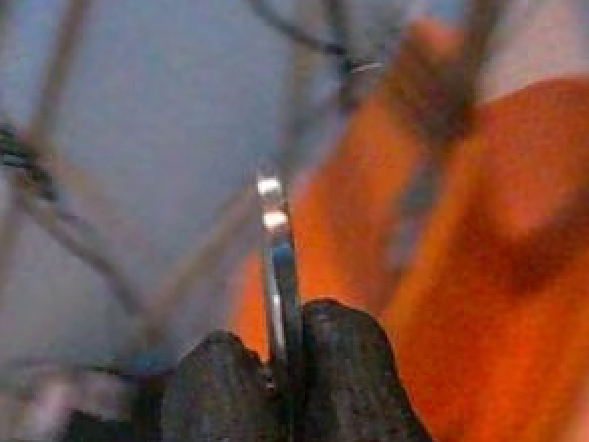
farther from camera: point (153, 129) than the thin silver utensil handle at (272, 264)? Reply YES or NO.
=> YES
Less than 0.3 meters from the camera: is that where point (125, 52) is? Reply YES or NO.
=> NO
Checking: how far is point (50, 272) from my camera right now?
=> About 0.568 meters
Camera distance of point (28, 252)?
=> About 0.553 meters
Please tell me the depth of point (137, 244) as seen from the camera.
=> About 0.545 meters
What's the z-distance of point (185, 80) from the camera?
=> About 0.467 meters
